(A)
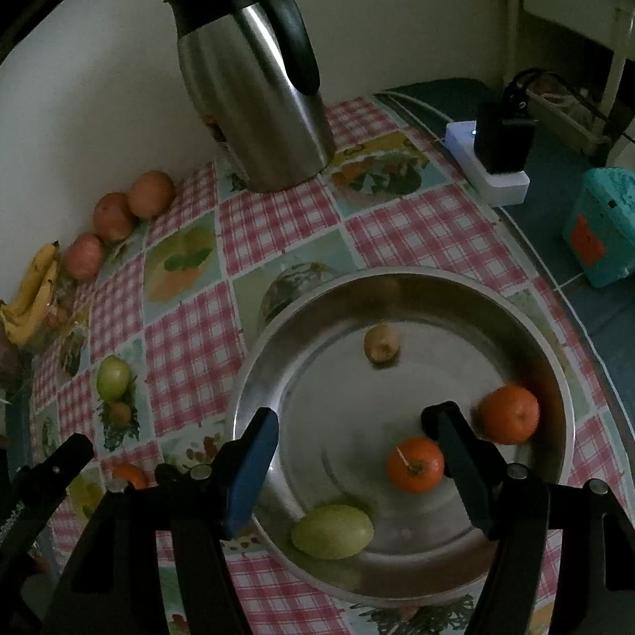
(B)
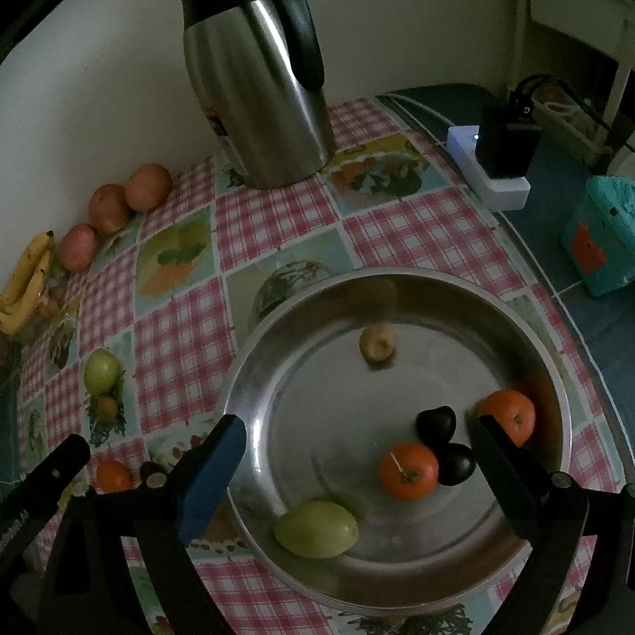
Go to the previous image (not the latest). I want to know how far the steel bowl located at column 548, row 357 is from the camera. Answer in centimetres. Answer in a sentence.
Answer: The estimated depth of the steel bowl located at column 548, row 357 from the camera is 16.6 cm.
